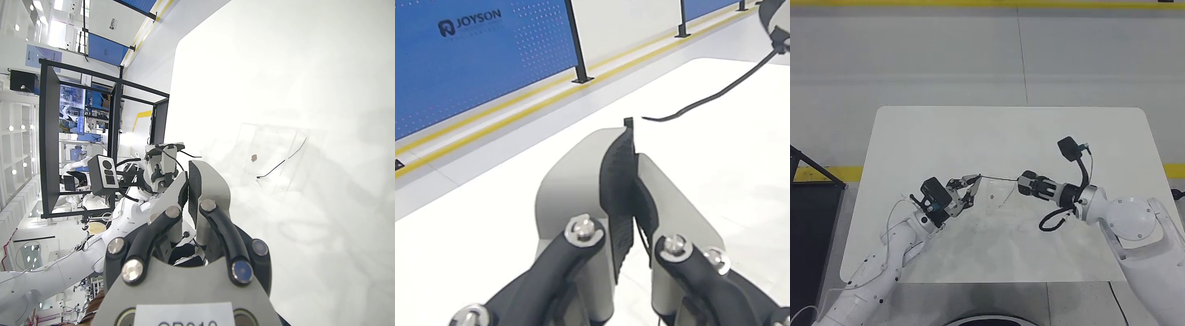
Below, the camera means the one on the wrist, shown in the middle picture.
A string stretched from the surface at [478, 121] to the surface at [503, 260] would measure 2.09 meters.
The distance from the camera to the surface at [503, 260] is 0.32 meters.
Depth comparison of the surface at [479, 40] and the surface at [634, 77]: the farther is the surface at [634, 77].
